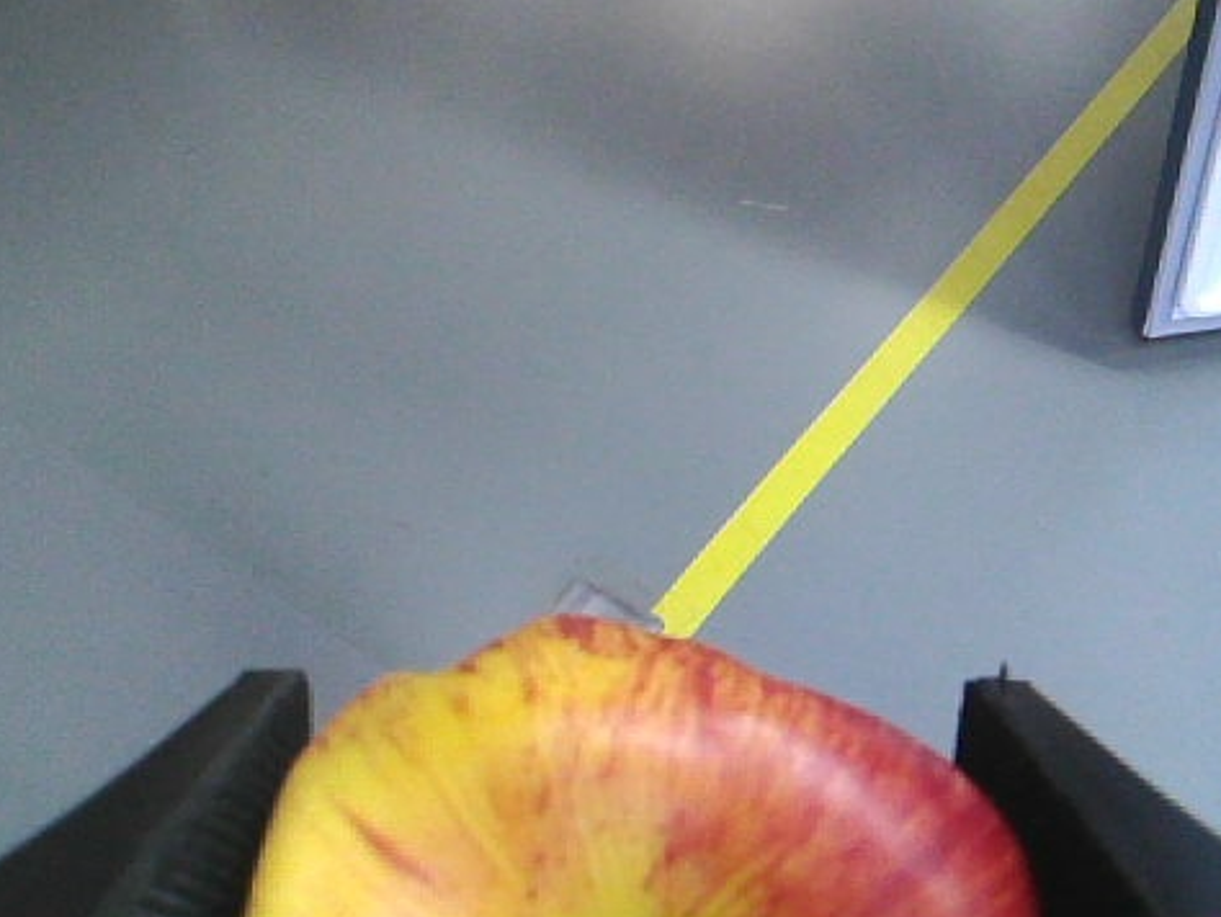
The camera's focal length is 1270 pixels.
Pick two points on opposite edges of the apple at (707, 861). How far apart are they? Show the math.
Actual size ~ 5.0 cm
Edges: (261, 861), (1023, 861)
Size in the image = 1023 - 261 = 762 px
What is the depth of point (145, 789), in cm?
9.4
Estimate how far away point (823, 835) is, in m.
0.094
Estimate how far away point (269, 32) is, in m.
2.311
